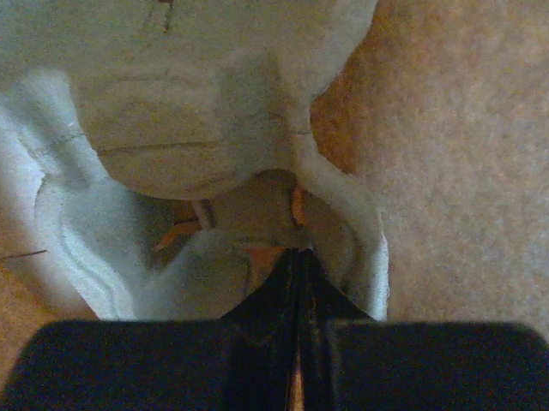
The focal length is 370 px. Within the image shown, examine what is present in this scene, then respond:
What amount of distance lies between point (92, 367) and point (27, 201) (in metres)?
0.155

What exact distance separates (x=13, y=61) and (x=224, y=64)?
0.207 ft

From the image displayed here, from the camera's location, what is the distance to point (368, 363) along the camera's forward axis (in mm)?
30

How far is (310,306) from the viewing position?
0.085m

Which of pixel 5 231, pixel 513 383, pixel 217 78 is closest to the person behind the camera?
pixel 513 383

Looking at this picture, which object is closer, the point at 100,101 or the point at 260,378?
the point at 260,378

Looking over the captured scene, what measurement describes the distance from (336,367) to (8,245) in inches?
7.48

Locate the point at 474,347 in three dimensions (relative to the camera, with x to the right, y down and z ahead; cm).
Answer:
(1.7, 1.2, 3.0)

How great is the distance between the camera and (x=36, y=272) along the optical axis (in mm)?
187

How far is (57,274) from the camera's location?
190mm

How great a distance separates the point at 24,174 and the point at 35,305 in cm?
8.7

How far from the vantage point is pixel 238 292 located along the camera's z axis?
17.3 cm

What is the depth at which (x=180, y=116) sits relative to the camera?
4.29 inches

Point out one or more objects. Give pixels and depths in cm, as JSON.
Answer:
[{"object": "moulded carrier", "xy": [165, 111], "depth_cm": 10.9}]

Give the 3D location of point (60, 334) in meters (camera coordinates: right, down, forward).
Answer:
(-0.019, 0.012, 0.034)

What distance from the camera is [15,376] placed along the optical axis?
3.2 cm

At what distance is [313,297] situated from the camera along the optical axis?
3.57 inches

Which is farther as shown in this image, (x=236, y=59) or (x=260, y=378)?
(x=236, y=59)
